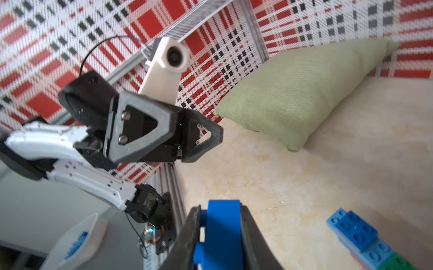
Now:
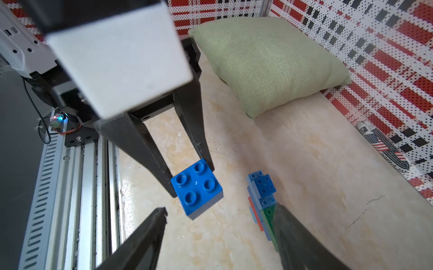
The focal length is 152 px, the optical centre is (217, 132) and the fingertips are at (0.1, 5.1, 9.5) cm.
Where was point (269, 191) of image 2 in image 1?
[367, 236]
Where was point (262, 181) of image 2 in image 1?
[346, 224]
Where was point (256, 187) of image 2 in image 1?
[344, 235]
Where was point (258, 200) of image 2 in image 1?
[361, 254]
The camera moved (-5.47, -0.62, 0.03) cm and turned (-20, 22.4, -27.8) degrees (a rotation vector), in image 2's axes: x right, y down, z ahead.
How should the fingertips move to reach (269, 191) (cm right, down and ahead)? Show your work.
Same point in image 1: (367, 236)
Lens distortion: small, but non-square pixels can throw off triangulation
Depth ~ 27.5 cm
Right of the camera ~ 9.4 cm
Down from the camera ~ 10.0 cm
From the fingertips = (right, down, depth) - fingertips = (9.4, 10.0, 27.5) - (0.1, 5.1, 9.5) = (9.3, 4.9, 18.0) cm
Between the fingers? no
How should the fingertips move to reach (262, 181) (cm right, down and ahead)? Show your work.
Same point in image 1: (346, 224)
Lens distortion: small, but non-square pixels can throw off triangulation
Depth ~ 28.1 cm
Right of the camera ~ 8.2 cm
Down from the camera ~ 8.5 cm
From the fingertips = (right, down, depth) - fingertips = (8.2, 8.5, 28.1) - (0.1, 5.1, 9.5) = (8.1, 3.4, 18.6) cm
Between the fingers? no
